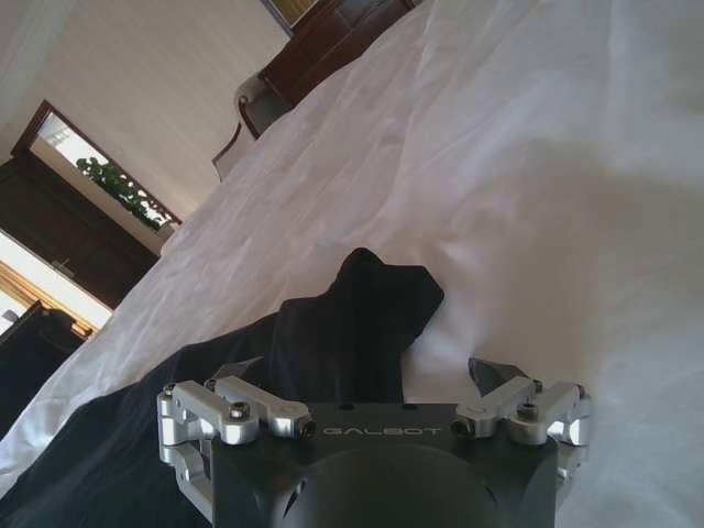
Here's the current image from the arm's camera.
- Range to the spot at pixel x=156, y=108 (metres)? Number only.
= 3.95
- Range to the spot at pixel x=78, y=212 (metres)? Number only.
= 4.78
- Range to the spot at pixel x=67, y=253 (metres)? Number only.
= 4.54
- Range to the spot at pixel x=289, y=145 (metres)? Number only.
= 1.02
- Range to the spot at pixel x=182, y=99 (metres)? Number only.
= 3.86
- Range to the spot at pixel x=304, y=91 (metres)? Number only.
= 3.16
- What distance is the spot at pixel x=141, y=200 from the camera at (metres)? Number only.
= 5.13
